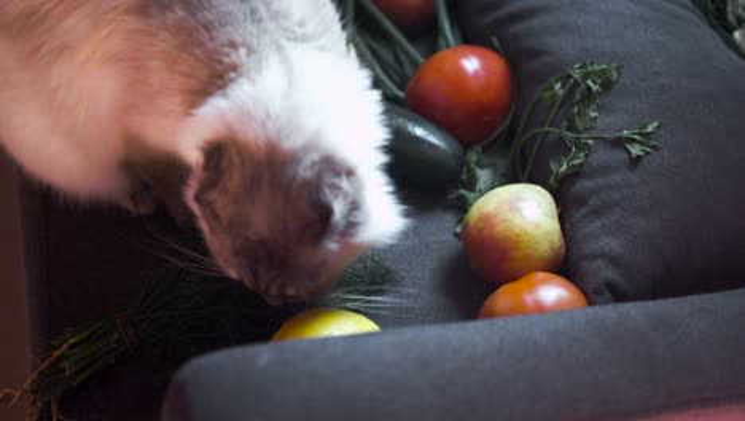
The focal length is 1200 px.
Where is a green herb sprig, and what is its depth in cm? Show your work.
Pixel: (557, 123)
Endpoints: (452, 195), (621, 75)
Apparent span = √((621 − 452)² + (195 − 75)²) = 207 px
True span ≈ 16.0 cm
Depth = focal length × true span / apparent span = 1200 × 16.0 / 207 = 92.8 cm
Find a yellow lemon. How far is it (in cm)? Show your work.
Pixel: (323, 324)
Endpoints: (274, 334), (376, 324)
Apparent span = √((376 − 274)² + (334 − 324)²) = 102 px
True span ≈ 6.8 cm
Depth = focal length × true span / apparent span = 1200 × 6.8 / 102 = 80.0 cm
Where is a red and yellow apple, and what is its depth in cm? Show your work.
Pixel: (513, 233)
Endpoints: (468, 257), (556, 209)
Apparent span = √((556 − 468)² + (257 − 209)²) = 100 px
True span ≈ 7.3 cm
Depth = focal length × true span / apparent span = 1200 × 7.3 / 100 = 87.6 cm
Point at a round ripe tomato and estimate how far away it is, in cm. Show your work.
Pixel: (534, 295)
Endpoints: (484, 303), (580, 291)
Apparent span = √((580 − 484)² + (303 − 291)²) = 97 px
True span ≈ 6.8 cm
Depth = focal length × true span / apparent span = 1200 × 6.8 / 97 = 84.1 cm
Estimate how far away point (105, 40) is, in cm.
82.5
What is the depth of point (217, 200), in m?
0.78
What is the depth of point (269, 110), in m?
0.79
